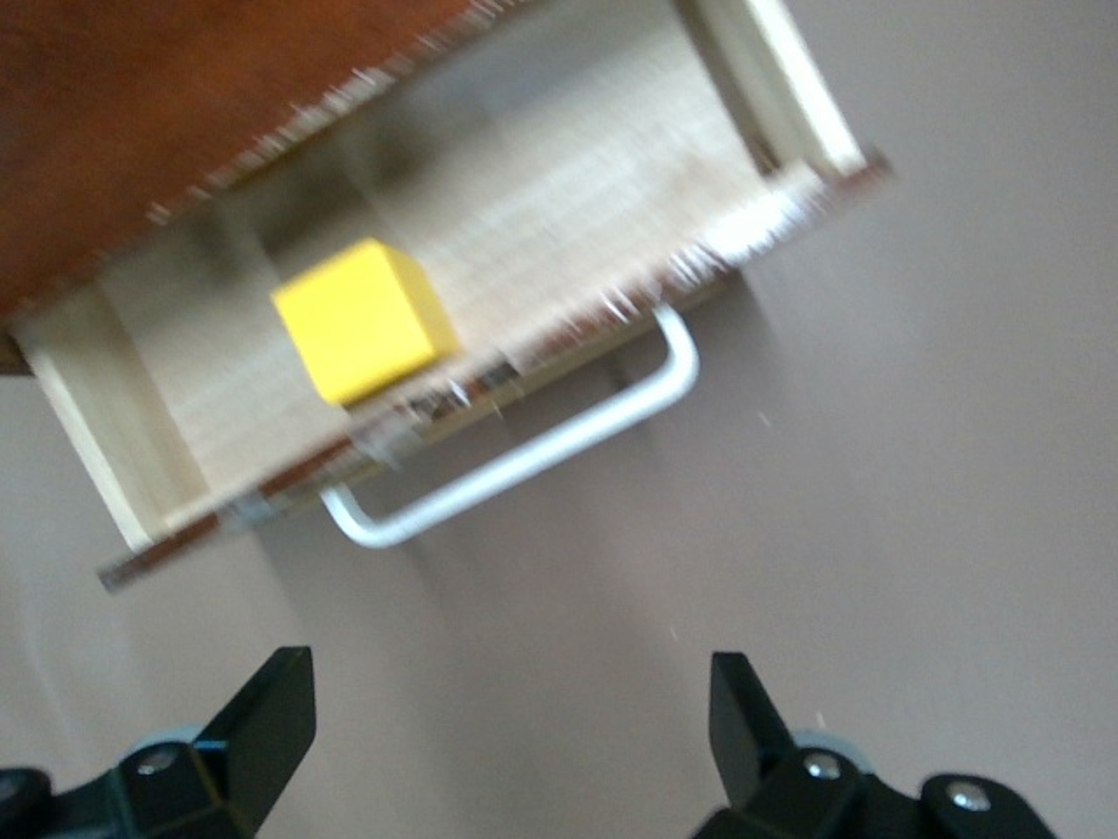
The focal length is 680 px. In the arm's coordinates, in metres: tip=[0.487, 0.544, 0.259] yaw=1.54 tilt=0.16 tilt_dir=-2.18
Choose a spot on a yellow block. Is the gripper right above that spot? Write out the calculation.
Yellow block: pixel (362, 315)
Where the gripper would land: (598, 503)
Offset right in the picture ≈ -0.077 m
Offset up in the picture ≈ 0.099 m
Picture right, in the arm's axes = (cos(yaw), sin(yaw)) = (cos(1.54), sin(1.54)) = (0.031, 1.000)
Picture up, in the arm's axes = (-sin(yaw), cos(yaw)) = (-1.000, 0.031)
Move = offset right × picture right + offset up × picture up = -0.077 × (0.031, 1.000) + 0.099 × (-1.000, 0.031) = (-0.101, -0.074) m
Goal = tip + move = (0.487, 0.544) + (-0.101, -0.074) = (0.386, 0.470) m
Length of the move = √((-0.101)² + (-0.074)²) = 0.125 m
Lined up (within 0.02 m)? 0.125 ≥ 0.02, so no
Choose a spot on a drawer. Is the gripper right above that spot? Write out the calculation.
Drawer: pixel (580, 170)
Where the gripper would land: (598, 503)
Offset right in the picture ≈ 0.004 m
Offset up in the picture ≈ 0.164 m
Picture right, in the arm's axes = (cos(yaw), sin(yaw)) = (cos(1.54), sin(1.54)) = (0.031, 1.000)
Picture up, in the arm's axes = (-sin(yaw), cos(yaw)) = (-1.000, 0.031)
Move = offset right × picture right + offset up × picture up = 0.004 × (0.031, 1.000) + 0.164 × (-1.000, 0.031) = (-0.164, 0.009) m
Goal = tip + move = (0.487, 0.544) + (-0.164, 0.009) = (0.323, 0.553) m
Length of the move = √((-0.164)² + 0.009²) = 0.164 m
Lined up (within 0.02 m)? 0.164 ≥ 0.02, so no
